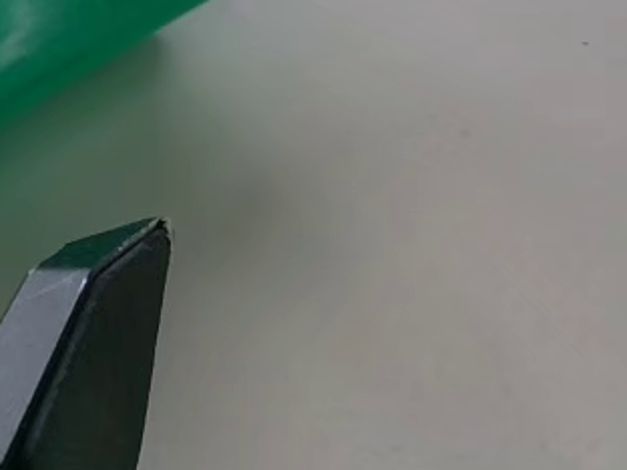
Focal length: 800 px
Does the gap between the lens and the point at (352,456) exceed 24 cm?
no

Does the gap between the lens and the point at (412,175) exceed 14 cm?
yes

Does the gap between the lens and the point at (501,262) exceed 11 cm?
yes

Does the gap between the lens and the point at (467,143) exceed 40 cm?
no

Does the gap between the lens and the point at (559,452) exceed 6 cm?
yes

